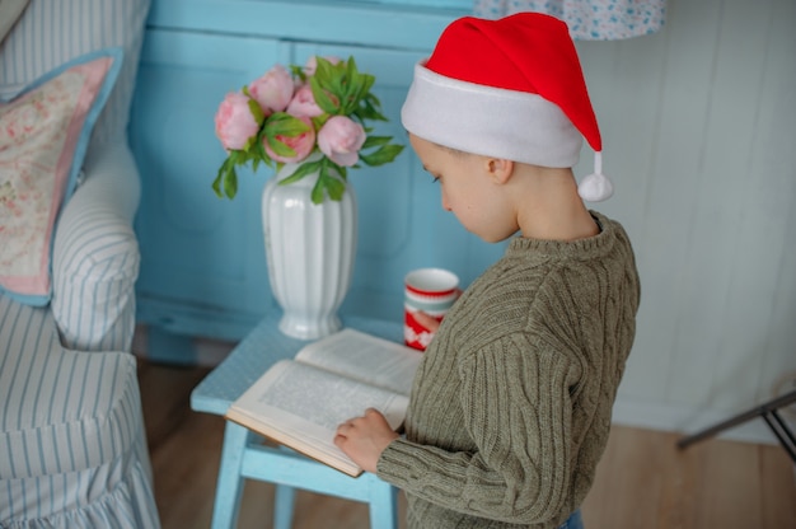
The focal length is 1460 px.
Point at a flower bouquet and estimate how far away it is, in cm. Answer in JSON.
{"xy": [304, 126], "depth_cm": 219.8}
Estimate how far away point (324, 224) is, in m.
2.294
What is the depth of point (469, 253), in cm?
278.0
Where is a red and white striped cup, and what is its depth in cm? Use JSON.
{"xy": [426, 300], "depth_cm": 226.2}
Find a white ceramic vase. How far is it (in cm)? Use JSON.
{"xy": [308, 253], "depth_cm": 230.3}
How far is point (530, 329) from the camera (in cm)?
167.8
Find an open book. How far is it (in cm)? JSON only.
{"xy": [328, 393], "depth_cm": 210.2}
